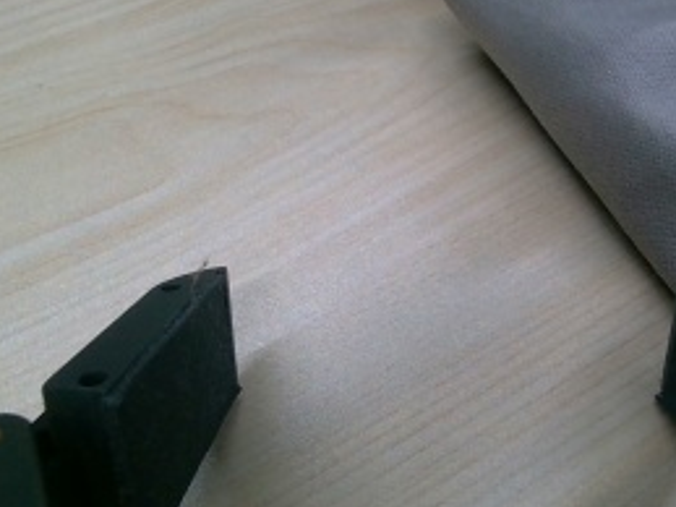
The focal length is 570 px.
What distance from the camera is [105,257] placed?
0.120 m

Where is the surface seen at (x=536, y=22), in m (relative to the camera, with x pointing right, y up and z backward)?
(0.040, 0.046, -0.111)

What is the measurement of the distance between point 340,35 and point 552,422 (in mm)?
109

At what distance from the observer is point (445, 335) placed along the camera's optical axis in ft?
0.341

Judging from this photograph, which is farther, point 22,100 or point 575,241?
point 22,100

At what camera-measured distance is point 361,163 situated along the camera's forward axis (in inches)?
5.01

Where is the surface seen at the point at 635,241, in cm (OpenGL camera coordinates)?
(5.8, 0.2, -10.5)

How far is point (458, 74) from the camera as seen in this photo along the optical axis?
139 mm

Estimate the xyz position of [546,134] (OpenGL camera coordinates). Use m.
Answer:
(0.048, 0.027, -0.127)

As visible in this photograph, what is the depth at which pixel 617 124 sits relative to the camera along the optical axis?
0.324 feet

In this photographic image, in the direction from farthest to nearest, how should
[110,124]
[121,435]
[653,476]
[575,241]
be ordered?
[110,124] > [575,241] > [653,476] > [121,435]

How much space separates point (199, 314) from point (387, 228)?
48 mm

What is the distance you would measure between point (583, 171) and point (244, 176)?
2.85 inches

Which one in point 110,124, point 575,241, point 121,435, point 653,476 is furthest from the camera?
point 110,124

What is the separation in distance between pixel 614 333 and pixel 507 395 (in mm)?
25

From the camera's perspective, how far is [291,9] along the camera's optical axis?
0.158 metres

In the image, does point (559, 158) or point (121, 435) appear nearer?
point (121, 435)

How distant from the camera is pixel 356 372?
102mm

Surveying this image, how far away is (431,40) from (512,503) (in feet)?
0.370

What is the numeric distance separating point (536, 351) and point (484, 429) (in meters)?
0.018

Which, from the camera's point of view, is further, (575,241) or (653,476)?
(575,241)

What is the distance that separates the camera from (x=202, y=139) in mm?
135

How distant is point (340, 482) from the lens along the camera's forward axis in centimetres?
9.2
